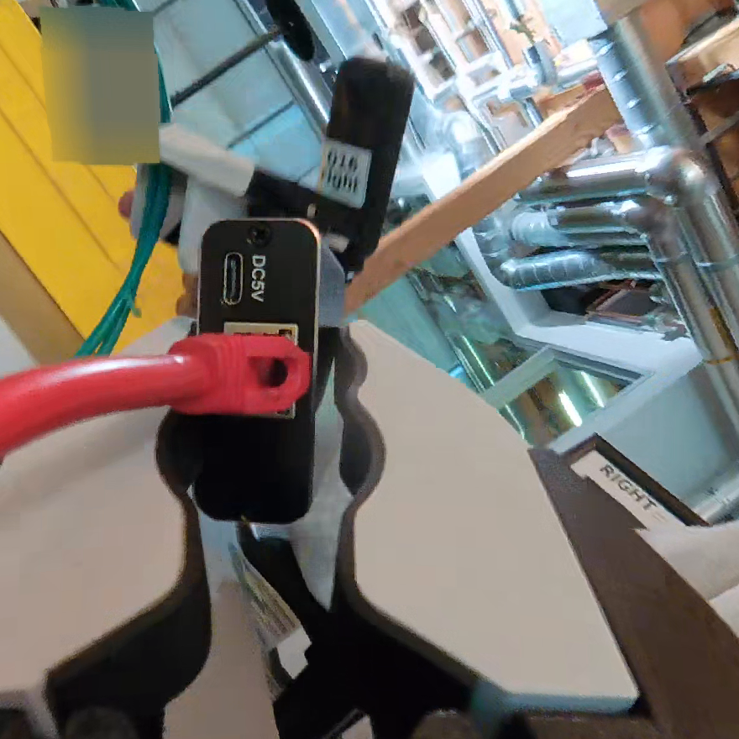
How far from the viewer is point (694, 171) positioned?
8.747 ft

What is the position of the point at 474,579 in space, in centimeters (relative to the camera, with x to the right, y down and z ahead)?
(1.1, 2.3, 7.6)

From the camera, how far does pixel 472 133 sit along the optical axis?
14.043 feet

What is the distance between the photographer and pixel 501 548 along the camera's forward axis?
0.080m

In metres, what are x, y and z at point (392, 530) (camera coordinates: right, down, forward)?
(0.002, 0.019, 0.081)

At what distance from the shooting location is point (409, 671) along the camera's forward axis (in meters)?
0.069

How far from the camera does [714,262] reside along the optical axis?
2.792 metres

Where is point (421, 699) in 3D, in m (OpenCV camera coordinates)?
(0.005, 0.033, 0.069)

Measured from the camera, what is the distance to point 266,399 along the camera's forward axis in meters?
0.104

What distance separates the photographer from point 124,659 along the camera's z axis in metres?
0.065

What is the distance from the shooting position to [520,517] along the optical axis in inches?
3.33

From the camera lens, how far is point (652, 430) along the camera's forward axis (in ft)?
11.318
